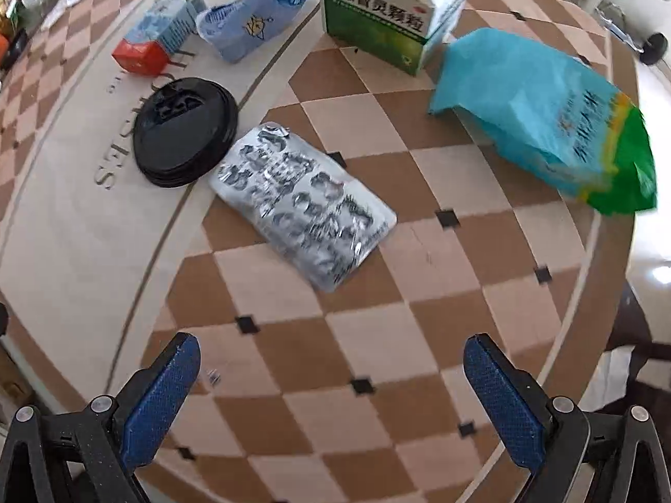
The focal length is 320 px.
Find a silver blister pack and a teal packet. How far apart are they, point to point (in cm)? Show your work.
Silver blister pack: at (304, 209), depth: about 19.8 cm
Teal packet: at (555, 116), depth: about 15.3 cm
Gap across the image: about 16.9 cm
Depth gap = 19.8 - 15.3 = 4.5 cm
Distance = sqrt(gap across the image^2 + depth gap^2) = sqrt(16.9^2 + 4.5^2) = 17.5 cm
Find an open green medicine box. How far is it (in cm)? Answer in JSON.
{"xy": [385, 18], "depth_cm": 16.9}
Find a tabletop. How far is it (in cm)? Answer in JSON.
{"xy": [436, 307], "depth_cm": 19.3}
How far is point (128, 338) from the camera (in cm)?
20.2
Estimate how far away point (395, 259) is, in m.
0.198
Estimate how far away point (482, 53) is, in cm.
16.4
